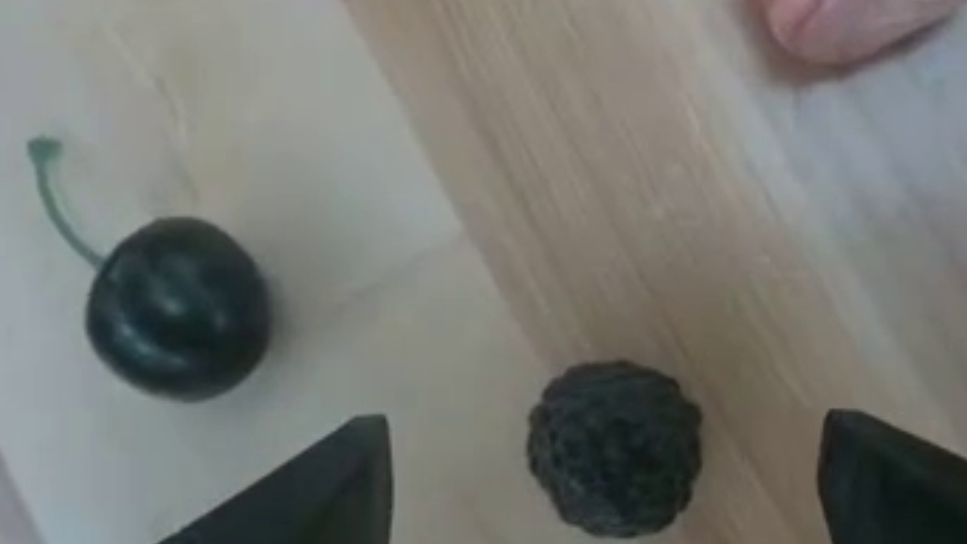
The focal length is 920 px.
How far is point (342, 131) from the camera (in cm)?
13.7
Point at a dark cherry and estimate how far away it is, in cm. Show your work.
Position in the image: (181, 305)
Endpoints: (93, 348), (163, 217)
Size in the image = √((163 - 93)² + (348 - 217)²) = 149 px
Physical size ≈ 2.1 cm
Depth = focal length × physical size / size in the image = 920 × 2.1 / 149 = 13.0 cm
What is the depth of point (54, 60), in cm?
14.7
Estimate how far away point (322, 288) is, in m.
0.138
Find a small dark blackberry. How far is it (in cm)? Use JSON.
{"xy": [616, 449], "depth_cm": 11.7}
